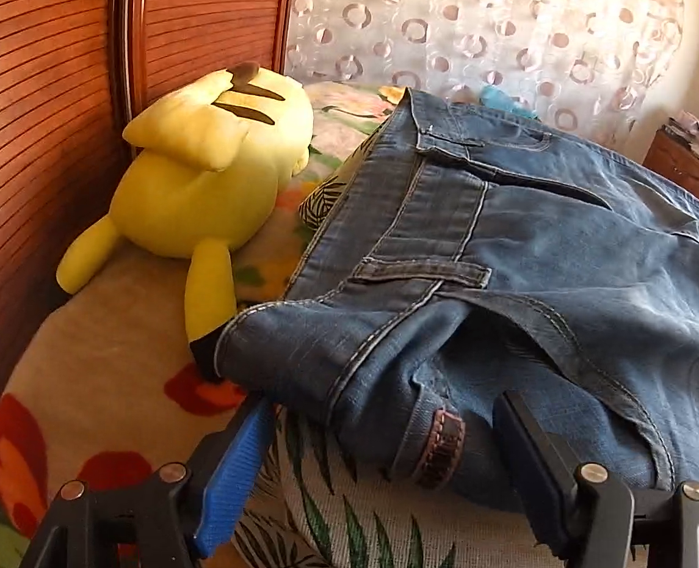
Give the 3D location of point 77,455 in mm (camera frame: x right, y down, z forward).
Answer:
(-268, 157, 266)

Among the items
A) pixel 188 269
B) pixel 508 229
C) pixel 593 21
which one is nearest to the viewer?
pixel 508 229

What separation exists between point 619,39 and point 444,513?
2254 millimetres

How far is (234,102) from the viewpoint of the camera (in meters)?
0.466

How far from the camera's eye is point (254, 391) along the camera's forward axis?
3.80 inches

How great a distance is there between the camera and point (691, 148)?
4.159 feet

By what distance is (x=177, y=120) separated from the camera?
1.162ft

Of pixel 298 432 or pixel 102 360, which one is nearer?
pixel 298 432

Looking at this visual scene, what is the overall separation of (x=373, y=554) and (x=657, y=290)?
0.606ft

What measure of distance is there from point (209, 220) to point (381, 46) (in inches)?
67.83

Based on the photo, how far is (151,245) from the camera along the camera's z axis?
1.330ft

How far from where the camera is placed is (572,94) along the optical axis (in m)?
1.576

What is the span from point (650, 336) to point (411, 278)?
0.335 feet

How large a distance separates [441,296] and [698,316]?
0.562ft

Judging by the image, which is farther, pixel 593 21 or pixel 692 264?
pixel 593 21

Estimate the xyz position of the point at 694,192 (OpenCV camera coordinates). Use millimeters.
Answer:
(1671, -491, 1230)

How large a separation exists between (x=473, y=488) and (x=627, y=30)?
227.3cm

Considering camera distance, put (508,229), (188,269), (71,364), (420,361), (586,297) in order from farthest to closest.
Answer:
(188,269) > (71,364) > (508,229) > (586,297) > (420,361)

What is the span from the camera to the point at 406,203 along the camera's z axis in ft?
0.600

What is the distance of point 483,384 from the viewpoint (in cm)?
10.6

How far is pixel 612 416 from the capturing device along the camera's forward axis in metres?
0.097

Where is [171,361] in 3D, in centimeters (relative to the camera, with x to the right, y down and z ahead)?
(-18.6, 7.8, 35.5)

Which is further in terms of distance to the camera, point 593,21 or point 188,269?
point 593,21
